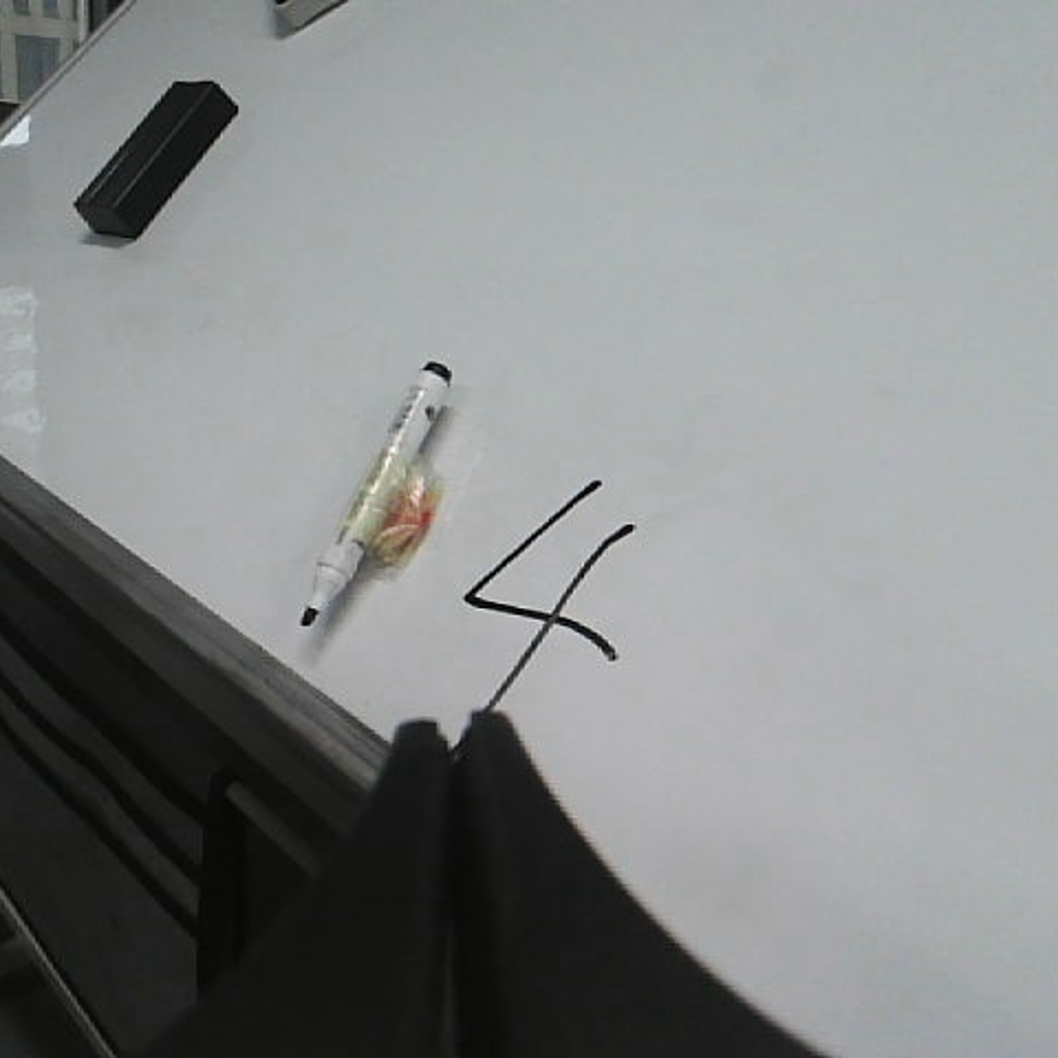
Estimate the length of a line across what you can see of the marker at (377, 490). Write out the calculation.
Real size ≈ 12.6 cm
Opposite edges: (307, 624), (444, 367)
Apparent size = √((444 − 307)² + (624 − 367)²) = 291 px
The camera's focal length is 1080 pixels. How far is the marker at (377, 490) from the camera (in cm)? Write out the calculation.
Distance = focal length × real size / apparent size = 1080 × 12.6 / 291 = 46.8 cm
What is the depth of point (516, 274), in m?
0.515
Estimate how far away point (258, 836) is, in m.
0.567
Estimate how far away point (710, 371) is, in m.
0.429
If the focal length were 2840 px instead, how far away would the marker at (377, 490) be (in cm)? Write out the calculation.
Distance = focal length × real size / apparent size = 2840 × 12.6 / 291 = 123.0 cm
